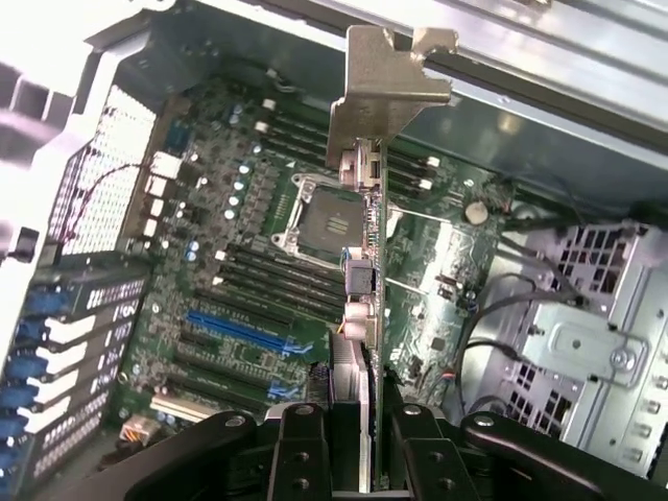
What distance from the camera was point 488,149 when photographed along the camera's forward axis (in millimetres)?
314

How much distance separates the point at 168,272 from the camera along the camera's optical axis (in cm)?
36.3

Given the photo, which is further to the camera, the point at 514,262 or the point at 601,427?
the point at 514,262

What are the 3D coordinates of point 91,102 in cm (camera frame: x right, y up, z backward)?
(-13.3, 8.4, -22.4)

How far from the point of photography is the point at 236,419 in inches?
3.97

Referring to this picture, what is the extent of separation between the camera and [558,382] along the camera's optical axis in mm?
324

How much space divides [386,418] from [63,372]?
0.251 metres

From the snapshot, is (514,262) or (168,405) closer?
(168,405)

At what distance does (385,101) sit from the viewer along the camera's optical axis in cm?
9.6

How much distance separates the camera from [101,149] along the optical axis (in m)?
0.262

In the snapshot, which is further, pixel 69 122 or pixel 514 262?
pixel 514 262

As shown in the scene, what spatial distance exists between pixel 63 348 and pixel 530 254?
383 mm

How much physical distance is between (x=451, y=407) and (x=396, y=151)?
0.237 meters

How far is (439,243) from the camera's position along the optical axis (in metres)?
0.320

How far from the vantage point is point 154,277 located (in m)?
0.363

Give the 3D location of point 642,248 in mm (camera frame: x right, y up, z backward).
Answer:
(223, 5, -293)

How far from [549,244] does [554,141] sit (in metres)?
0.178

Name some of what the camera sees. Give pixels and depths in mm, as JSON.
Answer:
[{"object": "green motherboard", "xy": [235, 252], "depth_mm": 359}, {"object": "gpu", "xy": [362, 273], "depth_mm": 137}]
